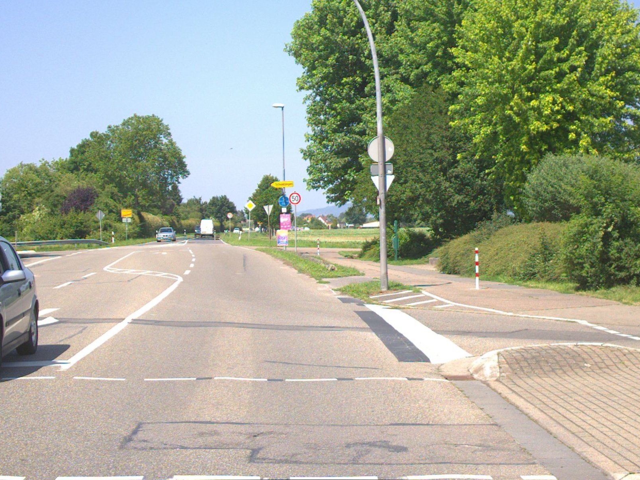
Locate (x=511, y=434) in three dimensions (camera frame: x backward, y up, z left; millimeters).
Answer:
(-9976, -1404, -1388)

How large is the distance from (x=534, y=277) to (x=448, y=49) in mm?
28469

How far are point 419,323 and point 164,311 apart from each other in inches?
187

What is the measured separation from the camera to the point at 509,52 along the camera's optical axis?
176 feet

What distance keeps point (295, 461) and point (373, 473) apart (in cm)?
67

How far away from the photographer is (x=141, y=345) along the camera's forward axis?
54.9ft

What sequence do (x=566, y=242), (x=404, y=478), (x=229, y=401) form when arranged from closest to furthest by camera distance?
(x=404, y=478) → (x=229, y=401) → (x=566, y=242)

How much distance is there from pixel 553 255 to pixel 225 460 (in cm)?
2574

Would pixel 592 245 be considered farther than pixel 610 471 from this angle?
Yes

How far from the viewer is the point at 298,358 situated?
50.5 feet

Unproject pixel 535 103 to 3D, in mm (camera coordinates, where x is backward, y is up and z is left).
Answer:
(-52099, 5140, -8171)

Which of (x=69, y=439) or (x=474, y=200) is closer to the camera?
(x=69, y=439)

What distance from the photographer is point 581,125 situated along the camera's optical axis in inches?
2089

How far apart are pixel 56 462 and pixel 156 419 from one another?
2034 millimetres

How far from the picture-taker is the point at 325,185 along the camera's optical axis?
230ft

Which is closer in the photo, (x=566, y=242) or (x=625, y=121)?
(x=566, y=242)

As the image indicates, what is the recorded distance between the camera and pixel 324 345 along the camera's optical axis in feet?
55.9

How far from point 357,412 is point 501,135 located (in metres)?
44.4

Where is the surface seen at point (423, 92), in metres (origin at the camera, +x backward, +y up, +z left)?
(-61.33, 6.57, -4.62)

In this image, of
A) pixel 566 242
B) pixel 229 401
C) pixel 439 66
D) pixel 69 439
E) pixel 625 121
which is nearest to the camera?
pixel 69 439

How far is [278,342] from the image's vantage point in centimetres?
1749

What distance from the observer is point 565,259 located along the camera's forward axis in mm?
33320

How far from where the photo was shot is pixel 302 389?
1255cm
